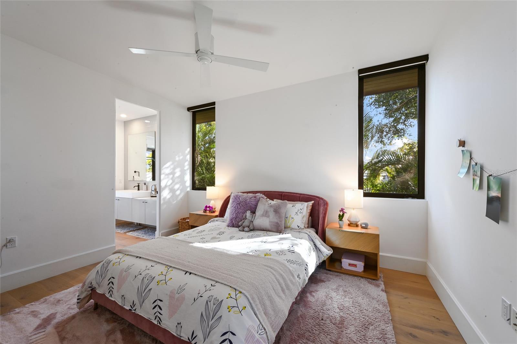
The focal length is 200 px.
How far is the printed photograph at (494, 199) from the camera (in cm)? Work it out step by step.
Opposite edges: (494, 176), (493, 221)
Actual size ≈ 25.9 cm
Size in pixels = √((494 - 493)² + (221 - 176)²) = 45 px
Depth = focal length × actual size / size in pixels = 200 × 25.9 / 45 = 115.1 cm
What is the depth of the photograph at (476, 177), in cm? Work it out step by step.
Opposite edges: (476, 163), (477, 190)
Actual size ≈ 18.2 cm
Size in pixels = √((477 - 476)² + (190 - 163)²) = 27 px
Depth = focal length × actual size / size in pixels = 200 × 18.2 / 27 = 134.8 cm
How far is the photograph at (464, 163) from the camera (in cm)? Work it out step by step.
Opposite edges: (466, 149), (462, 177)
Actual size ≈ 21.0 cm
Size in pixels = √((466 - 462)² + (177 - 149)²) = 28 px
Depth = focal length × actual size / size in pixels = 200 × 21.0 / 28 = 150.0 cm
